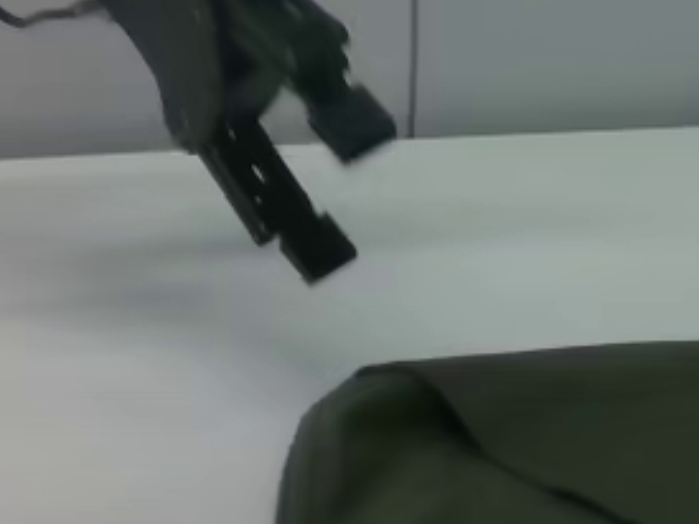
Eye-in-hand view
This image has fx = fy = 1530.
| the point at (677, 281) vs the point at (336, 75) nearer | The point at (336, 75). |
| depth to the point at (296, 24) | 512 millimetres. |
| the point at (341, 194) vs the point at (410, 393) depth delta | 262 millimetres. |
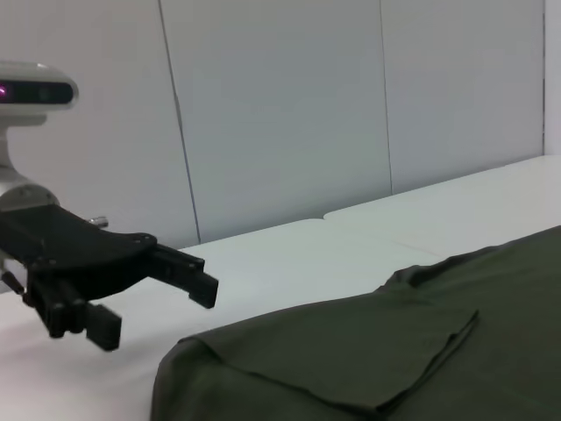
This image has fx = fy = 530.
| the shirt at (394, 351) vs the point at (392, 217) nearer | The shirt at (394, 351). |
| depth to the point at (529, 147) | 1181 millimetres. |
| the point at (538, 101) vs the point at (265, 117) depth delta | 284 millimetres. |
